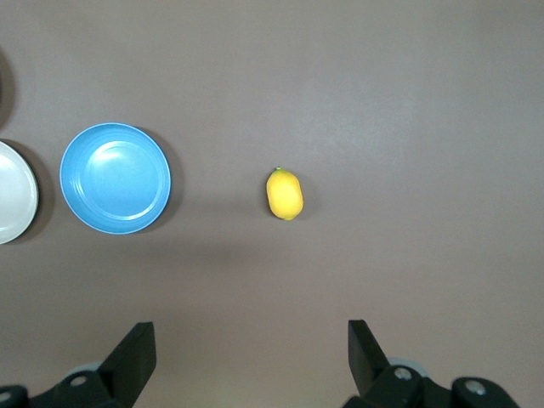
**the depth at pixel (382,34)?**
56.0 centimetres from the camera.

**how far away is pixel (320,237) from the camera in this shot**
Approximately 61.0 centimetres.

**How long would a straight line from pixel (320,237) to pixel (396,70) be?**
The distance is about 32.2 centimetres.

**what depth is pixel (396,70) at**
The camera is 56.8 centimetres from pixel (396,70).

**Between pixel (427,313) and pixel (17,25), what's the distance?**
Best guess: 90.3 centimetres.

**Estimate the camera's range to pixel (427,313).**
I'd estimate 62.5 centimetres.

